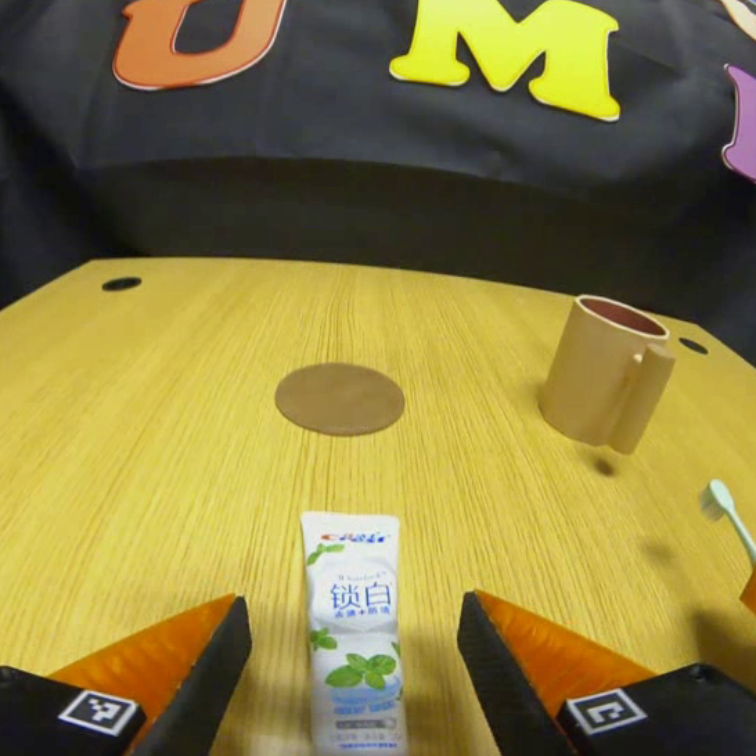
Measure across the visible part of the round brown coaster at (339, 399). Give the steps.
Real span: about 9.3 cm
Edge pixels: (274, 399), (405, 399)
Span in the image = 405 - 274 = 131 px
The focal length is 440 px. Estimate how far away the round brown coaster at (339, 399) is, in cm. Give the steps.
Depth = focal length * real span / span in the image = 440 * 9.3 / 131 = 31.2 cm
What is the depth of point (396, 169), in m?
0.490
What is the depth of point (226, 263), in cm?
56.3
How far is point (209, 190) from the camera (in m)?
0.492
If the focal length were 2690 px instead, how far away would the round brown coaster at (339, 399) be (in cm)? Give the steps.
Depth = focal length * real span / span in the image = 2690 * 9.3 / 131 = 191.0 cm
